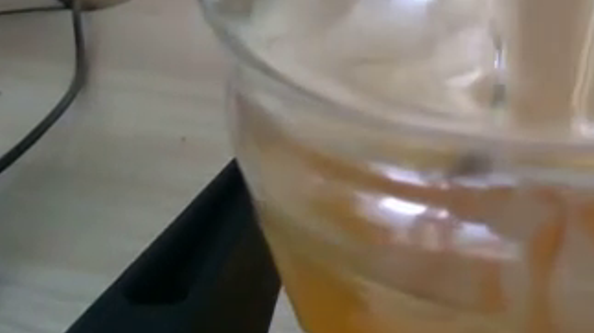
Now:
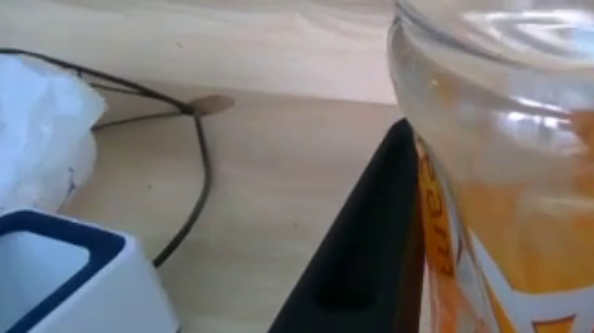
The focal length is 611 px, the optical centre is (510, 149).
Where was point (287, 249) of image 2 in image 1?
[167, 173]
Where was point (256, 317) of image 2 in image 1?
[105, 264]
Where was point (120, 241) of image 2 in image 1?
out of view
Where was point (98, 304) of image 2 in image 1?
out of view
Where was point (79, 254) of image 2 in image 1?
out of view
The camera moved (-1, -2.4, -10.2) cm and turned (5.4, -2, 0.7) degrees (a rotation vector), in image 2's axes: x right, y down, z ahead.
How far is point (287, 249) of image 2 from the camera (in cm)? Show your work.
Match in image 1: (167, 173)
Lens distortion: small
With the camera's turn undone = (167, 173) rotated by (-5.4, 2, -0.7) degrees = (192, 234)
Parallax in x = 192 − 287 = -95 px
Pixels from centre = 192 − 510 = -318 px
Depth = (focal length × move right − pixels from centre × move ahead) ÷ parallax = (611 × (-1) − (-318) × (-10.2)) ÷ (-95) = (-611 − 3243.6) ÷ (-95) = -3854.6 ÷ (-95) = 40.6 cm
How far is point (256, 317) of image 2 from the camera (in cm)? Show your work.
Match in image 1: (105, 264)
Lens distortion: small
With the camera's turn undone = (105, 264) rotated by (-5.4, 2, -0.7) degrees = (128, 326)
Parallax in x = 128 − 256 = -128 px
Pixels from centre = 128 − 510 = -382 px
Depth = (focal length × move right − pixels from centre × move ahead) ÷ parallax = (611 × (-1) − (-382) × (-10.2)) ÷ (-128) = (-611 − 3896.4) ÷ (-128) = -4507.4 ÷ (-128) = 35.2 cm
